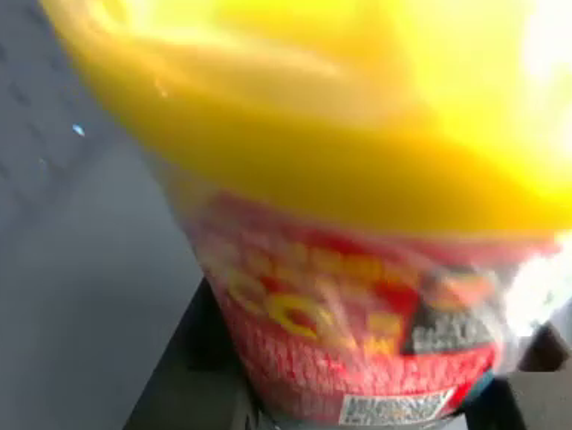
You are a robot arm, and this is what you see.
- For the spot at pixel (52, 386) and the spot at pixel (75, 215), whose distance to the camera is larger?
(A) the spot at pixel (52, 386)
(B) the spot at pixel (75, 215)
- B
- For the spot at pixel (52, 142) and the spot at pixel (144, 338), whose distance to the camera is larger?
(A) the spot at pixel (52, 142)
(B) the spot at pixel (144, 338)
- A
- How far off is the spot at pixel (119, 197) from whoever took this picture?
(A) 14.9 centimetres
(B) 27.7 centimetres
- B
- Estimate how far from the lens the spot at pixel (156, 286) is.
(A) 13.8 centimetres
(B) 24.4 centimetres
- B
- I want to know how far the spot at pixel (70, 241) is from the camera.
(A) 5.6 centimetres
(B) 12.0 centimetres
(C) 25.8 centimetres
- C
